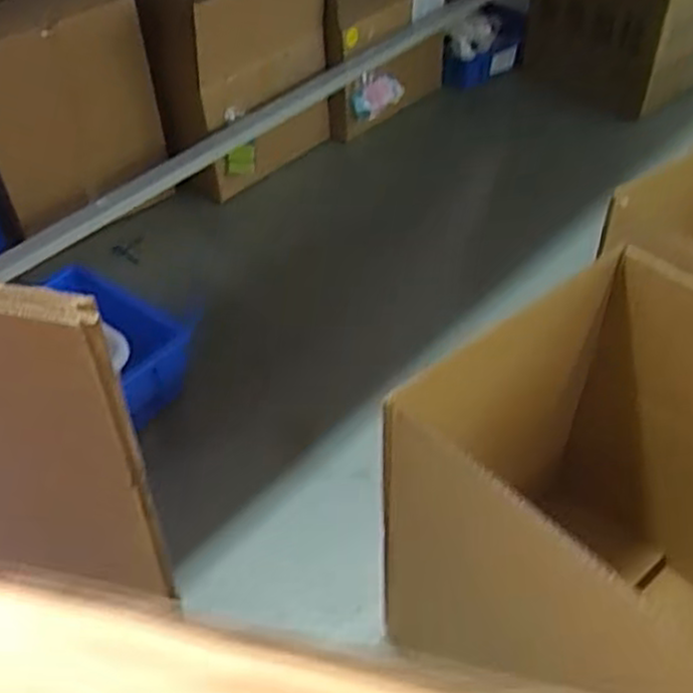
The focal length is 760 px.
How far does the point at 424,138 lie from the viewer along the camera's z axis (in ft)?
5.916

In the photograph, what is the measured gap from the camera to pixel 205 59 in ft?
4.852

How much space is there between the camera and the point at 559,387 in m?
0.866

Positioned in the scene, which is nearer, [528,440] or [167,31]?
[528,440]

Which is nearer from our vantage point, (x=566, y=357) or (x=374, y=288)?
(x=566, y=357)

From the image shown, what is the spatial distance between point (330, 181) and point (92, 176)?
54.3 cm

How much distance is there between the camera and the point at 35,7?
139.1 centimetres

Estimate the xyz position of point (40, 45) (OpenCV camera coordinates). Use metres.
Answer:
(-0.543, -0.534, 1.343)

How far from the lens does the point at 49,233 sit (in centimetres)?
121.1

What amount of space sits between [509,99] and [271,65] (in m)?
0.577

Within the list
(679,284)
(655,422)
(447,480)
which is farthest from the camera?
(655,422)

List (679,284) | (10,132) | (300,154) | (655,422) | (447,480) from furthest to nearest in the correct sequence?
(300,154) > (10,132) > (655,422) > (679,284) > (447,480)

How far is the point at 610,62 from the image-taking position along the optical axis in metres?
1.746

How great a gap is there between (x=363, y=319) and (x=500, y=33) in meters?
0.768

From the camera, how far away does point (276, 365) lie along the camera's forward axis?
172.0 centimetres

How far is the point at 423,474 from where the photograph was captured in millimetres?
608

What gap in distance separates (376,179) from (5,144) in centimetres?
80.3

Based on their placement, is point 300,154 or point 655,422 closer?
point 655,422

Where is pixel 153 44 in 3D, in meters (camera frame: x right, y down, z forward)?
(-0.379, -0.590, 1.495)

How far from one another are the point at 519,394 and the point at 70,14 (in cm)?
109.6

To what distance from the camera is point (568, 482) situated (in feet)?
3.301

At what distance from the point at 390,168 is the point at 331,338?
1.378 feet

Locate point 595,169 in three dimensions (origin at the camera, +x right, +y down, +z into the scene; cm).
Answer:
(54.0, -38.5, 171.8)
